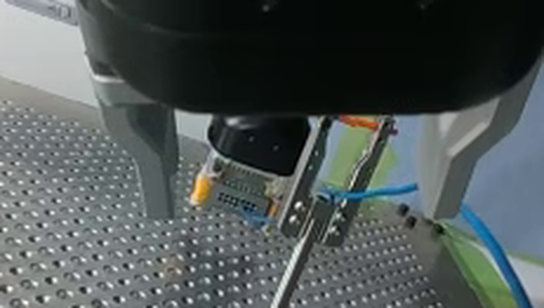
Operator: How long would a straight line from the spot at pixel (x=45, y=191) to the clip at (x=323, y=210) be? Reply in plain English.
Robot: Best guess: 26.3 cm.
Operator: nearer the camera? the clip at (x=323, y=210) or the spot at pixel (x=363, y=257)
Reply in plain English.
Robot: The clip at (x=323, y=210) is closer.
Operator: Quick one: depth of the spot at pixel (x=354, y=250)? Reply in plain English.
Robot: About 60.5 cm from the camera.
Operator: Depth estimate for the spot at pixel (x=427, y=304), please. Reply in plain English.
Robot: It's about 55.6 cm away.
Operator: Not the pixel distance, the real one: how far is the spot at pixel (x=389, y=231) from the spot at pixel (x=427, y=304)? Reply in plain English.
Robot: 12.6 cm
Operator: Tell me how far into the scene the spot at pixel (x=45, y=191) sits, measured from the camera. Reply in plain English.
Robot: 50.5 cm, roughly.
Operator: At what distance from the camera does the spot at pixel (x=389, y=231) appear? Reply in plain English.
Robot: 67.4 cm or so.
